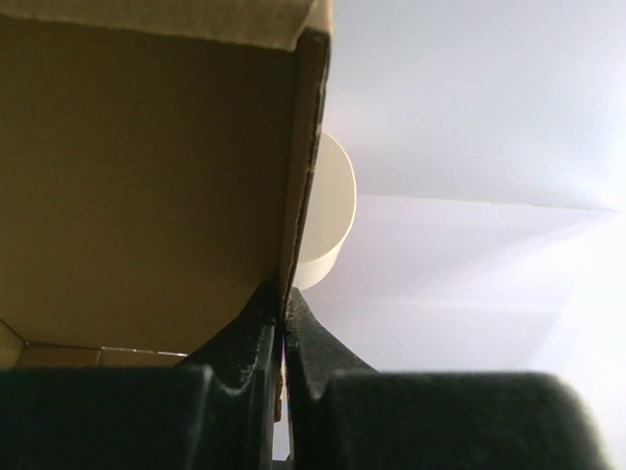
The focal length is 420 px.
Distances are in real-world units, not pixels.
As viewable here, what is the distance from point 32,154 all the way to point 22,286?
86 mm

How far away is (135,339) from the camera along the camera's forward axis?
0.204 metres

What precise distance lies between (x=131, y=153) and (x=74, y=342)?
16.0 cm

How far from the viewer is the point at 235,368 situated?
74 millimetres

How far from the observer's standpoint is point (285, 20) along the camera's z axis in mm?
68

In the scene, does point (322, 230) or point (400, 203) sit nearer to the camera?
point (322, 230)

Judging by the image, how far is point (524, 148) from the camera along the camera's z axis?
73.8 centimetres

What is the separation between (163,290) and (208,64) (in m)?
0.101

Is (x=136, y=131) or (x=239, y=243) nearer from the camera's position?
(x=136, y=131)

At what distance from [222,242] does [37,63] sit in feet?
0.214

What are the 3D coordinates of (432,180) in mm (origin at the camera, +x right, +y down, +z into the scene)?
(233, -106, 846)

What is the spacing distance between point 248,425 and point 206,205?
0.072m

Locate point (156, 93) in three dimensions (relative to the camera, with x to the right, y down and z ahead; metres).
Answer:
(-0.031, -0.028, 0.082)

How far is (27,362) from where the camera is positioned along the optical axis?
0.209 metres

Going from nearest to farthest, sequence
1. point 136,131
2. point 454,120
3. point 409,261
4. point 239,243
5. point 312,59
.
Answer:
point 312,59
point 136,131
point 239,243
point 454,120
point 409,261

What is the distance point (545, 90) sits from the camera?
616 millimetres

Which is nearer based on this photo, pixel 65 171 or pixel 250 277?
pixel 65 171

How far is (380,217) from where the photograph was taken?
2.902ft

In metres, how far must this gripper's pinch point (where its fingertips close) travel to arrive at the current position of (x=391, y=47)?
0.501

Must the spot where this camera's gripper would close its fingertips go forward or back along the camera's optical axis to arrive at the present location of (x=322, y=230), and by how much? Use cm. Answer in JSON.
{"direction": "forward", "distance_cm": 42.5}

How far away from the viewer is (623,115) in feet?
2.141

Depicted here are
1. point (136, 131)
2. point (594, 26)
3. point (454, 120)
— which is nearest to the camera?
point (136, 131)

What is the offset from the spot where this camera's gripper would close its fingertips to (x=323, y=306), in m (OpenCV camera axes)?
(0.031, 0.118, 0.661)

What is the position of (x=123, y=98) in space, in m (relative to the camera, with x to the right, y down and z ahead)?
(-0.039, -0.028, 0.084)

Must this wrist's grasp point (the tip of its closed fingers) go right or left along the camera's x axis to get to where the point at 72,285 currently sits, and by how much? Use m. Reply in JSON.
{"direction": "left", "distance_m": 0.080}

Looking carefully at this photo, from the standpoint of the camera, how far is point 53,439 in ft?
0.095

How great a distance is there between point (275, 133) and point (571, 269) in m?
0.934
